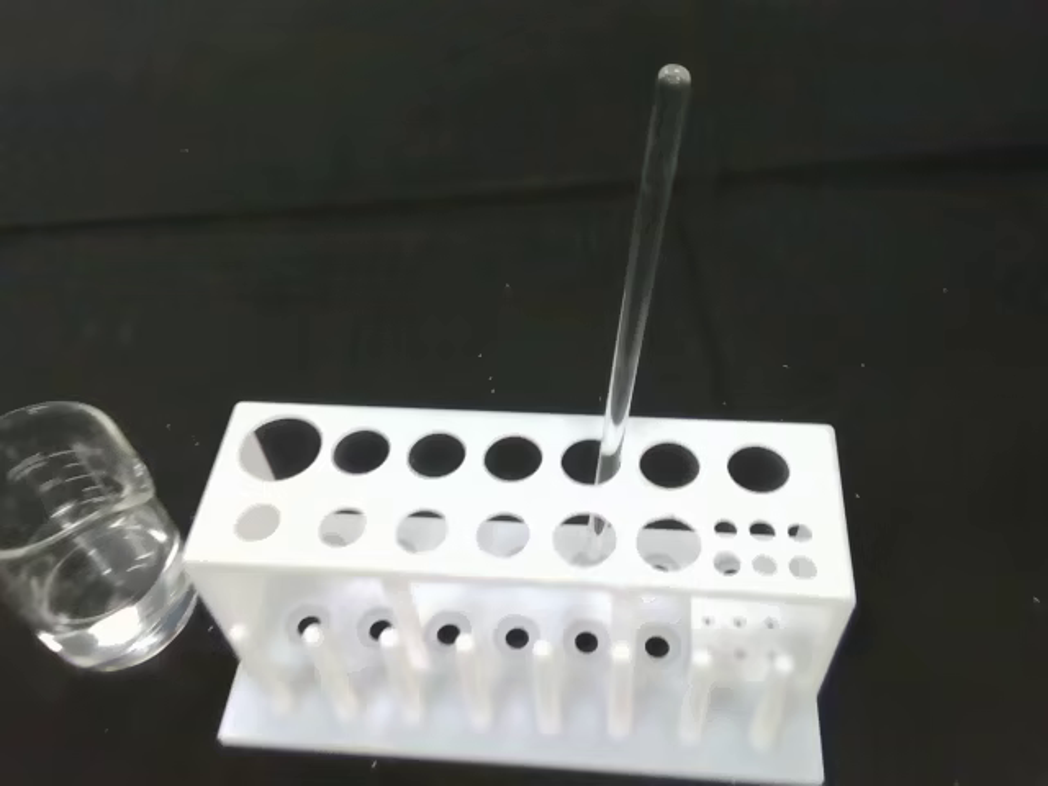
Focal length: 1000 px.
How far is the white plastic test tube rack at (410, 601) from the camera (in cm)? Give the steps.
Actual span ~ 22.4 cm
Edges: (195, 580), (852, 605)
Span in pixels = sqrt((852 - 195)**2 + (605 - 580)**2) = 657 px
Distance = focal length * actual span / span in pixels = 1000 * 22.4 / 657 = 34.1 cm
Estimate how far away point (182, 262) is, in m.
0.567
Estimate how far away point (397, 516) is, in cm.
35.2
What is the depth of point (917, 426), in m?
0.471
